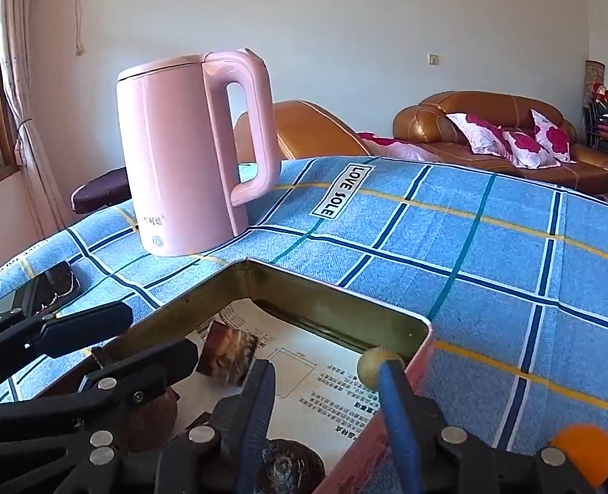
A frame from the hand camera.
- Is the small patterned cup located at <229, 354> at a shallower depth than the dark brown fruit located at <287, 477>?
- No.
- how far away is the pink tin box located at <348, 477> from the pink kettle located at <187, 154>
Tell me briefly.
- The distance is about 31.9cm.
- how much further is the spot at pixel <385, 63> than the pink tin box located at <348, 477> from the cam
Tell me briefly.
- Looks like 208.7cm.
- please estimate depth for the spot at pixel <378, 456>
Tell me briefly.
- 13.0cm or so.
